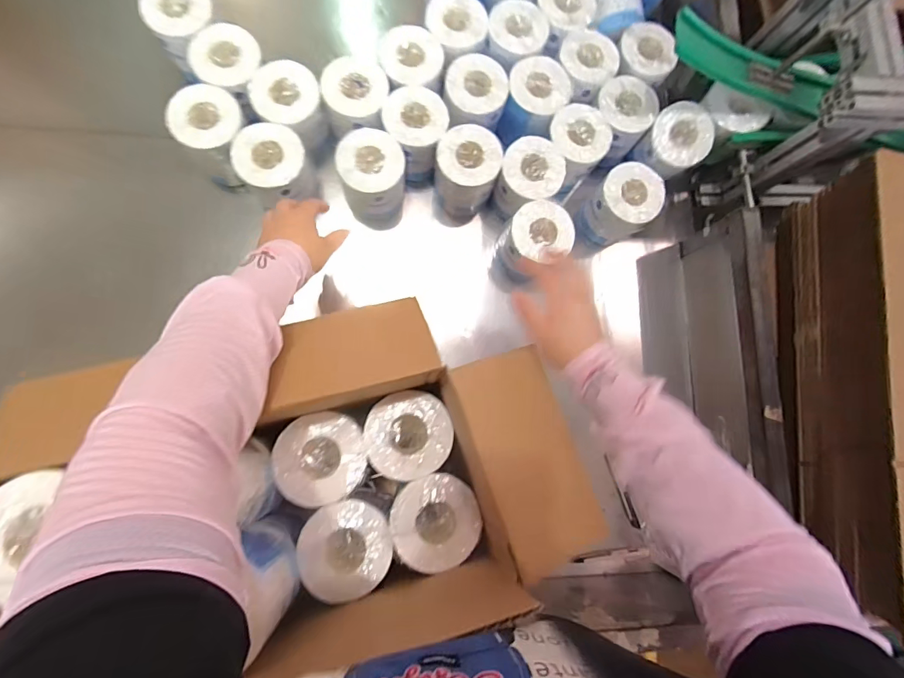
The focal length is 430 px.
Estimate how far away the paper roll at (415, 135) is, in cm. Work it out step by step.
Endpoints: (392, 91), (430, 182)
Real size ≈ 16.4 cm
Size in pixels = √((430 − 392)² + (182 − 91)²) = 99 px
Depth = focal length × real size ÷ size in pixels = 430 × 16.4 ÷ 99 = 71.2 cm
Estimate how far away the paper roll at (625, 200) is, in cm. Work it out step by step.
Endpoints: (652, 169), (592, 245)
Real size ≈ 16.9 cm
Size in pixels = √((652 − 592)² + (245 − 169)²) = 97 px
Depth = focal length × real size ÷ size in pixels = 430 × 16.9 ÷ 97 = 74.9 cm
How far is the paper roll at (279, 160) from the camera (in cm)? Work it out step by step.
Endpoints: (253, 123), (274, 206)
Real size ≈ 13.2 cm
Size in pixels = √((274 − 253)² + (206 − 123)²) = 86 px
Depth = focal length × real size ÷ size in pixels = 430 × 13.2 ÷ 86 = 66.0 cm
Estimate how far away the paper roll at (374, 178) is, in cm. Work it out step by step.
Endpoints: (370, 128), (371, 227)
Real size ≈ 16.3 cm
Size in pixels = √((371 − 370)² + (227 − 128)²) = 99 px
Depth = focal length × real size ÷ size in pixels = 430 × 16.3 ÷ 99 = 70.8 cm
